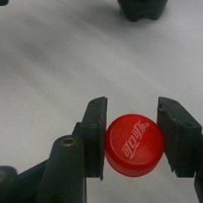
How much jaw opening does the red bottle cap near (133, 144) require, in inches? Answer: 1.1 inches, roughly.
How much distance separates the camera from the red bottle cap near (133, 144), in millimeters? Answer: About 83 millimeters from the camera.
